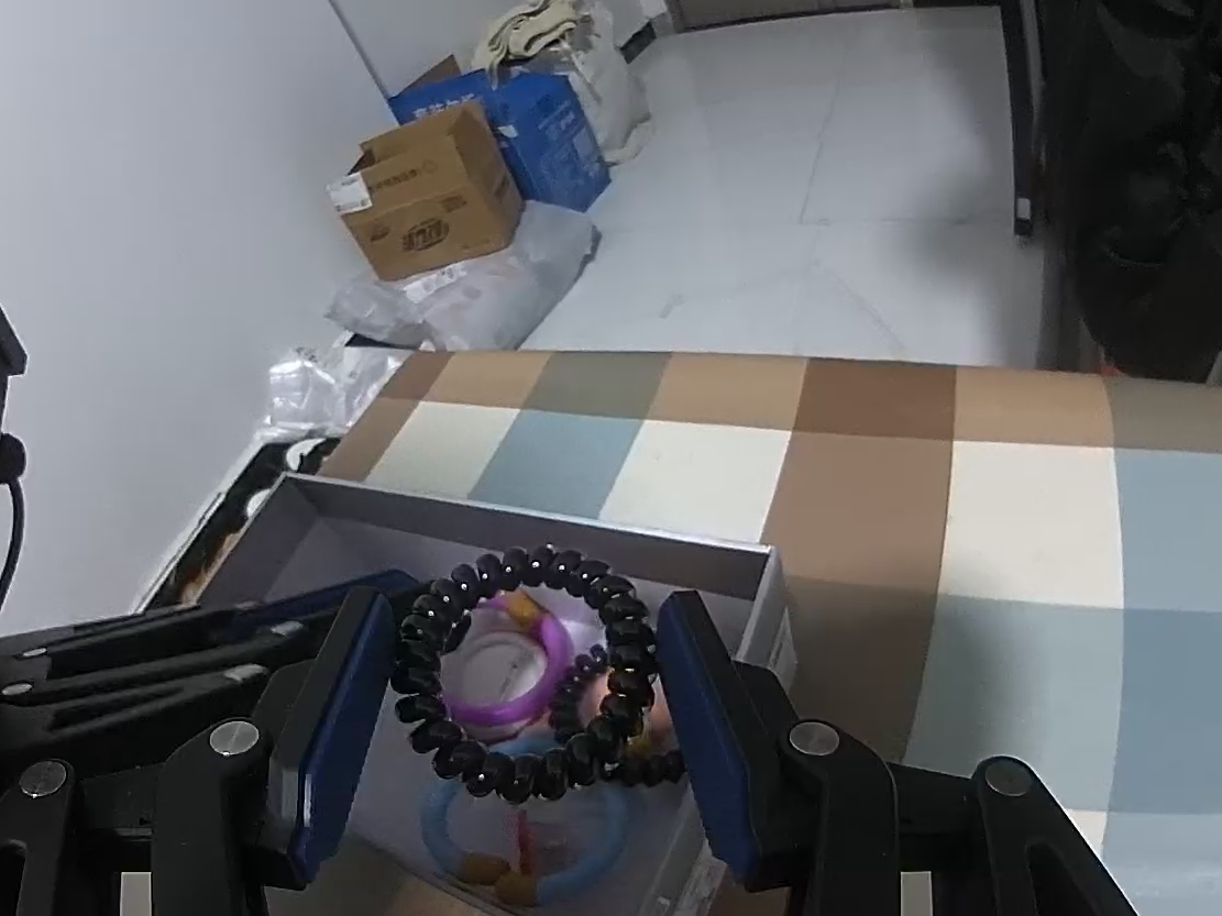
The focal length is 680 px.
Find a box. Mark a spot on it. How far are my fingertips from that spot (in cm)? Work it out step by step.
Where the fingertips would meet: at (533, 616), depth ~ 12.9 cm
Box: at (427, 199), depth ~ 105.4 cm
Ahead = object depth - fingertip depth = 105.4 - 12.9 = 92.5 cm
Right of the fingertips ~ -16.4 cm
Down from the fingertips ~ -41.1 cm
Total distance = sqrt(ahead**2 + right**2 + down**2) = sqrt(92.5**2 + (-16.4)**2 + (-41.1)**2) = 102.5 cm
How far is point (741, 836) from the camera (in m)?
0.063
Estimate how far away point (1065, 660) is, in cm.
13.8
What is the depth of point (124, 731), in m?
0.091
